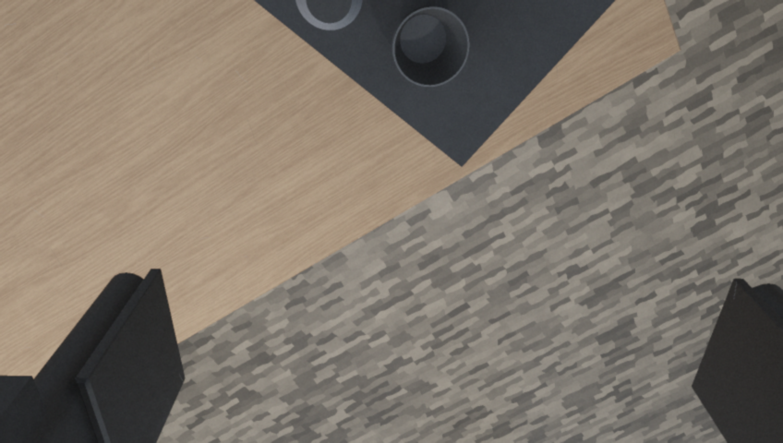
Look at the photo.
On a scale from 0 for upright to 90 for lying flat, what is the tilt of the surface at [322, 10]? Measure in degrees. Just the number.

90

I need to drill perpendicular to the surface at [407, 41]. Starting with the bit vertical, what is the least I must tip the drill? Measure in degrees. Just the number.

0

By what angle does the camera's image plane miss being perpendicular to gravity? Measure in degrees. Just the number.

28

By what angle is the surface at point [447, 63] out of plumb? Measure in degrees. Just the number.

15

